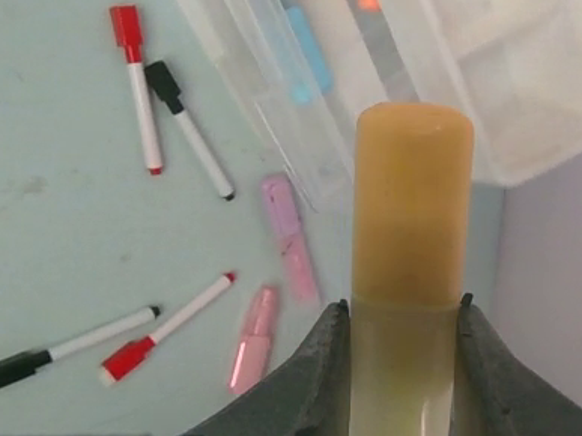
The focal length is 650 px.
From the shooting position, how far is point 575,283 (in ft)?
1.884

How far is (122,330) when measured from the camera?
17.80 inches

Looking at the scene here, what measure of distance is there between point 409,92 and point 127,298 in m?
0.233

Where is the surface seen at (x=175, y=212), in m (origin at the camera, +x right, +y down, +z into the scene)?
(-0.076, -0.003, 0.464)

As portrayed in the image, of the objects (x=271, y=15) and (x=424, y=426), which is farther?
(x=271, y=15)

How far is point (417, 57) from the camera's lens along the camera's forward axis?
0.288 m

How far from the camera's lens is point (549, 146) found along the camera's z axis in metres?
0.301

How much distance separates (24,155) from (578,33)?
0.321m

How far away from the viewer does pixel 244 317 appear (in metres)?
0.506

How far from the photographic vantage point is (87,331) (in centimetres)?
44.7

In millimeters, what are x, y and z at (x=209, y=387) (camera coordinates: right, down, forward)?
(-59, 127, 500)

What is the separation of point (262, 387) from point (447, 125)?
59 mm

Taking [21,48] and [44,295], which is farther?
[44,295]

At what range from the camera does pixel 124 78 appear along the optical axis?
0.433 meters

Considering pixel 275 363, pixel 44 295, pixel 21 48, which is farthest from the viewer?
pixel 275 363

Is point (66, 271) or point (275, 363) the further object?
point (275, 363)

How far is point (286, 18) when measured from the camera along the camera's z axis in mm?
305

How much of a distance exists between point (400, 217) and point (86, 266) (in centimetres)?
35.0

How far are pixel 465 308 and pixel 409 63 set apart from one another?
187mm

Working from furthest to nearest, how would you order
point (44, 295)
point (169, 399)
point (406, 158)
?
point (169, 399) > point (44, 295) > point (406, 158)

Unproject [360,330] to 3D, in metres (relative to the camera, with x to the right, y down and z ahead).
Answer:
(0.015, 0.024, 0.136)

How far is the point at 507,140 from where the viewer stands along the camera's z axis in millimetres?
307

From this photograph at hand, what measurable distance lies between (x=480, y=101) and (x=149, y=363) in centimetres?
29.9
